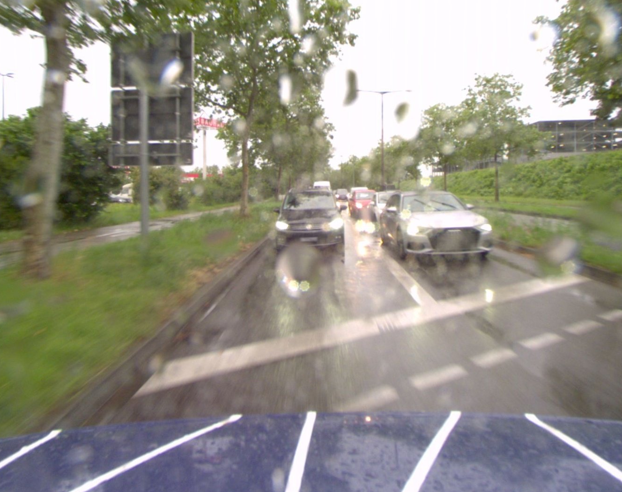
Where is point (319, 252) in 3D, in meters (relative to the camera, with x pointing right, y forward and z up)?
(0.23, 11.51, -0.12)

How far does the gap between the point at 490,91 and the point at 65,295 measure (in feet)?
119

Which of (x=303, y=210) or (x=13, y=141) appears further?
(x=13, y=141)

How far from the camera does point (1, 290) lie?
18.2 feet

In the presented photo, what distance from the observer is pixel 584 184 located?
4325 centimetres

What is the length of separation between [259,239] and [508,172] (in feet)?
221

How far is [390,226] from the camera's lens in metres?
10.4

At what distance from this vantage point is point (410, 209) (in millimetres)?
10816

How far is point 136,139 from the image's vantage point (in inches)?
362

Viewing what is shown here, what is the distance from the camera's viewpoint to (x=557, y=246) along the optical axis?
9.67m

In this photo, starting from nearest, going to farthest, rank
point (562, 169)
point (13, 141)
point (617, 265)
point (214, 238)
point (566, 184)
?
1. point (617, 265)
2. point (214, 238)
3. point (13, 141)
4. point (566, 184)
5. point (562, 169)

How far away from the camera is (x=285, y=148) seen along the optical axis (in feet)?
102

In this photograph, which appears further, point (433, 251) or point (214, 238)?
point (214, 238)

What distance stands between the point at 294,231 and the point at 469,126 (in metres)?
32.5

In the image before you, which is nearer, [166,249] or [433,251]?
[433,251]

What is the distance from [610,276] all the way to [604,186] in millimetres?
40887

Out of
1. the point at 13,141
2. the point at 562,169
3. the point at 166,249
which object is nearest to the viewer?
the point at 166,249

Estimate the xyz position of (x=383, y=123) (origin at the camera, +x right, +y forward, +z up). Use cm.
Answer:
(645, 3657, 1084)

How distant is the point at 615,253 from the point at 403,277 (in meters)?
3.53

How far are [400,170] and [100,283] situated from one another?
7613 cm

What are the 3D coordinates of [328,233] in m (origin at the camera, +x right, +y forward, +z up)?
(0.42, 10.46, 0.33)

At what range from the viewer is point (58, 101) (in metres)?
5.49

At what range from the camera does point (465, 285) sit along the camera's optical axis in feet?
24.2
